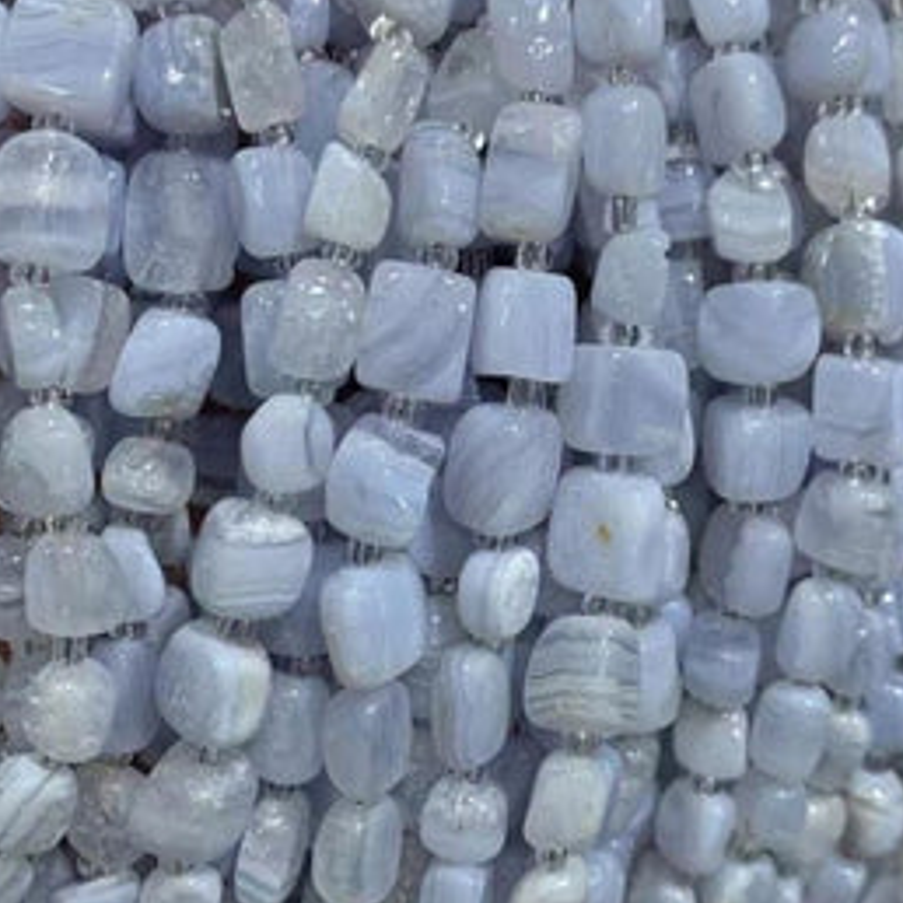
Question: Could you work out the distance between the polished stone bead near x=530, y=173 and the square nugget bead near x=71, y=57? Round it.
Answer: ~0.04 m.

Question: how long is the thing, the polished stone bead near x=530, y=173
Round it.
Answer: ~0.01 m.

